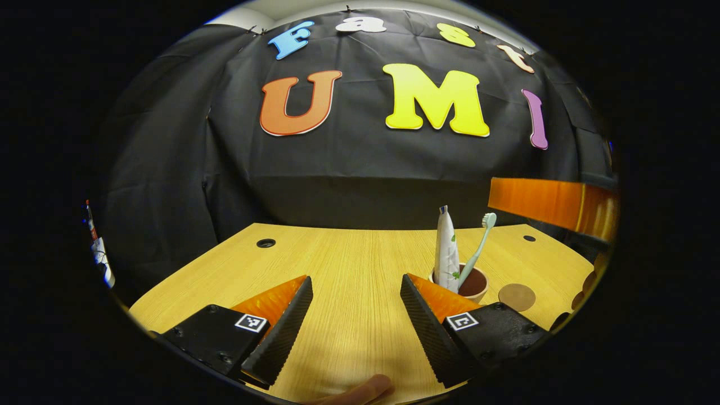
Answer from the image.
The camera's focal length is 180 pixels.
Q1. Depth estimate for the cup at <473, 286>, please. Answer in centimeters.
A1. approximately 17.0 cm

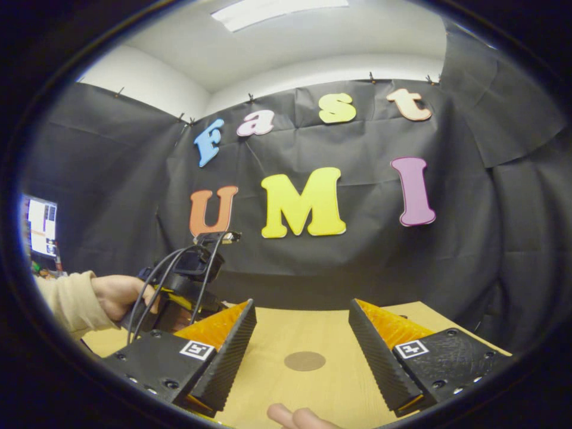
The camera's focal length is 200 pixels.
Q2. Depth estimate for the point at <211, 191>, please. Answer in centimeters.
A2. approximately 95.1 cm

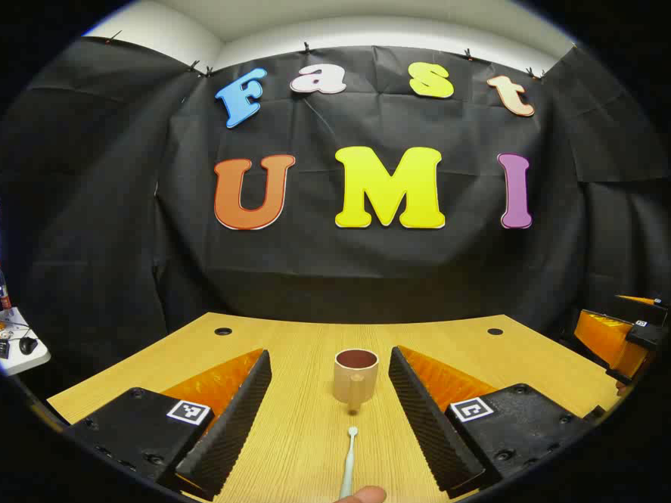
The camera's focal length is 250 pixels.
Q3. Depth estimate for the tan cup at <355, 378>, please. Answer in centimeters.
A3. approximately 30.5 cm

